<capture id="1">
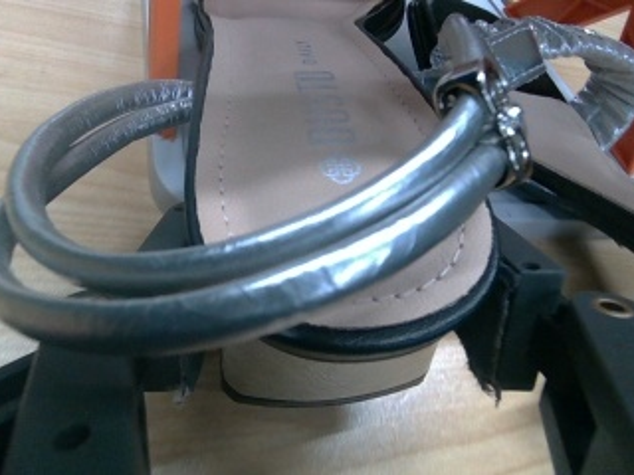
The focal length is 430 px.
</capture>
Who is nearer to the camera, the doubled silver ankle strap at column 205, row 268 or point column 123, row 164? The doubled silver ankle strap at column 205, row 268.
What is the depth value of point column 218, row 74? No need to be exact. 11 cm.
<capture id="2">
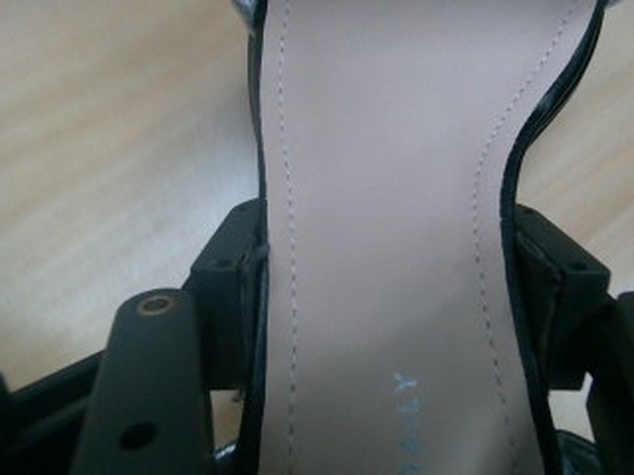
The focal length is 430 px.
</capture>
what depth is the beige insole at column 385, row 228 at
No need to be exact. 8 cm.
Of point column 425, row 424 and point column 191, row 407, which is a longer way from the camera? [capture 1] Point column 425, row 424.
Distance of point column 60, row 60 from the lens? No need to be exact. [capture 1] 15 cm.
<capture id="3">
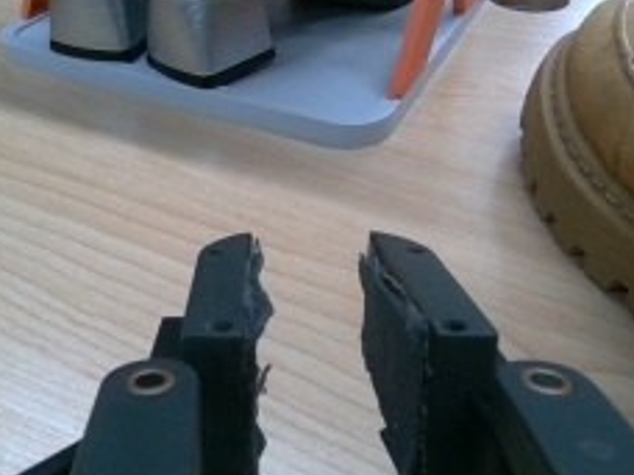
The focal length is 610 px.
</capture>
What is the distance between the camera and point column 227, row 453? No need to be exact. 8 cm.
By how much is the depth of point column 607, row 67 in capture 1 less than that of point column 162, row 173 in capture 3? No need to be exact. 7 cm.
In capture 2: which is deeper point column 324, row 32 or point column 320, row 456 Point column 324, row 32.
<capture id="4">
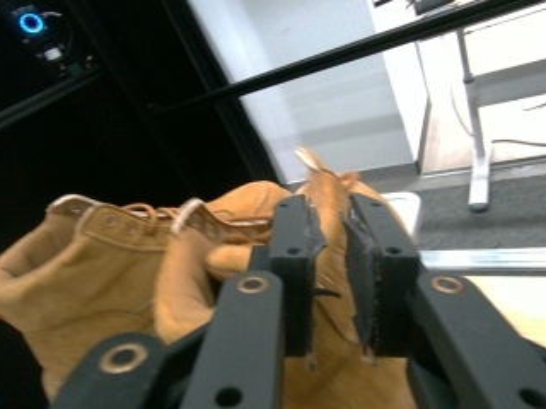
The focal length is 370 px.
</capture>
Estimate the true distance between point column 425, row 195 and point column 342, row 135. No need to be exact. 49 cm.
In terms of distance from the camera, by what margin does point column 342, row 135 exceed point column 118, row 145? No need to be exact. 41 cm.
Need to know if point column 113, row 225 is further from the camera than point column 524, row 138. No.
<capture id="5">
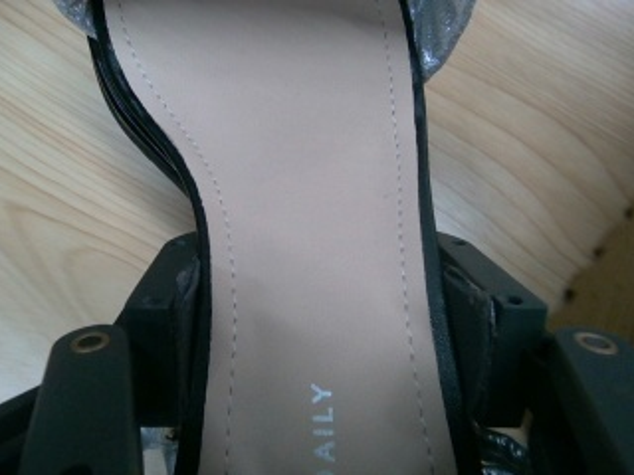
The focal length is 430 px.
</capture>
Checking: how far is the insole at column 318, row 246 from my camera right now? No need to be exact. 8 cm.
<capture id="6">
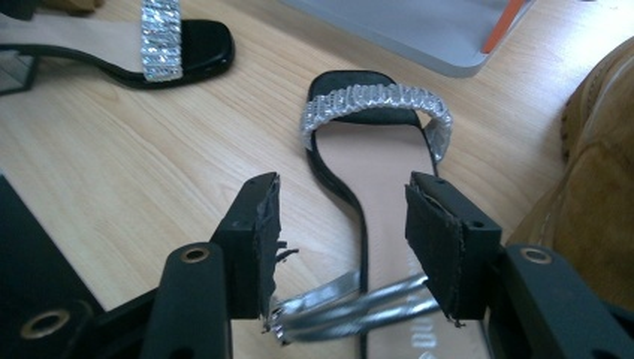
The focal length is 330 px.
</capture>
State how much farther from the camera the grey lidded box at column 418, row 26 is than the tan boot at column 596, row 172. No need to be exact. 18 cm.
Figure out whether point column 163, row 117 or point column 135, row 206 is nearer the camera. Point column 135, row 206.
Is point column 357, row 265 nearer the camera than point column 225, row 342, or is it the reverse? Point column 225, row 342.
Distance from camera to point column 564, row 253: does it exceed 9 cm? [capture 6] Yes.
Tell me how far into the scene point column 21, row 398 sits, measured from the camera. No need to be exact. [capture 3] 17 cm.
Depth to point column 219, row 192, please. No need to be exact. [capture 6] 23 cm.
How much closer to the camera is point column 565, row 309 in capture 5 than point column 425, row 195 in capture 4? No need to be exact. 147 cm.
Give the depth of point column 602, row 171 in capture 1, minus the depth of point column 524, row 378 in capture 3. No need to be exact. 10 cm.
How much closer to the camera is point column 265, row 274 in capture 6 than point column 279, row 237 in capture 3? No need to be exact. 15 cm.
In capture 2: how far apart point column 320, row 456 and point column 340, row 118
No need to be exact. 6 cm.
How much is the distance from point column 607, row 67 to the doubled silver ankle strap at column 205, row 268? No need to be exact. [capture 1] 21 cm.
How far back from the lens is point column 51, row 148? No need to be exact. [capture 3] 27 cm.
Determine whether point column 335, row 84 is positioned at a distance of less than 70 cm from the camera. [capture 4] No.
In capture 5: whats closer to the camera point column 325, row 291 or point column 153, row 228 Point column 325, row 291.
